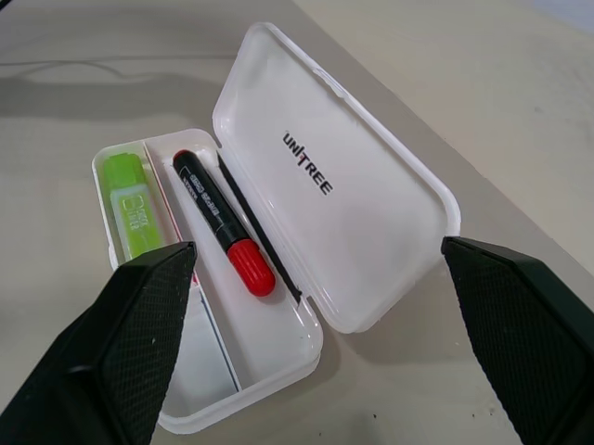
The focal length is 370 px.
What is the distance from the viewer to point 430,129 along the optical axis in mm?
336

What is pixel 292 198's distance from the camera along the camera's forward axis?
21.4cm

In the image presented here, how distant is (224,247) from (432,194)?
12.2 centimetres

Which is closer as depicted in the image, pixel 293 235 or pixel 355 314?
pixel 355 314

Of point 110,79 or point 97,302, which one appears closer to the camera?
point 97,302

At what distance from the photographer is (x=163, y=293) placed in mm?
79

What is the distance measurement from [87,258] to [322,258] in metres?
0.142

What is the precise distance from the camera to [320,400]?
17.6cm

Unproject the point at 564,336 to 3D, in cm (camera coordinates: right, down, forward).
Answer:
(4.5, 1.9, 6.0)

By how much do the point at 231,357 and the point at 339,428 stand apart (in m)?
0.061

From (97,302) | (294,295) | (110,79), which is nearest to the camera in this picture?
(97,302)

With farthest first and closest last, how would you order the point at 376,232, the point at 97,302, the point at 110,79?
the point at 110,79 > the point at 376,232 > the point at 97,302

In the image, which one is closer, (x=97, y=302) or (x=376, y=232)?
(x=97, y=302)

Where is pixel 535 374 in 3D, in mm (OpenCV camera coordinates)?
(44, 27, 66)

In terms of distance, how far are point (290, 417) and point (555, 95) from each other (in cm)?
42.5

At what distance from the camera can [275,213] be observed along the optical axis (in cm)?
22.5

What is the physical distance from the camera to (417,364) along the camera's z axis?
0.189 meters

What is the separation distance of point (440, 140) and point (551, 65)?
24.3 cm

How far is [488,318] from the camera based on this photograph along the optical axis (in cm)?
8.1

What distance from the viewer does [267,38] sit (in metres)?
0.234

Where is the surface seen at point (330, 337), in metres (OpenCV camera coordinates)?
(0.020, 0.062, 0.198)

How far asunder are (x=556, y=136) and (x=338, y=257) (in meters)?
0.291

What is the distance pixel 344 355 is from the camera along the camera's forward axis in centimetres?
19.1
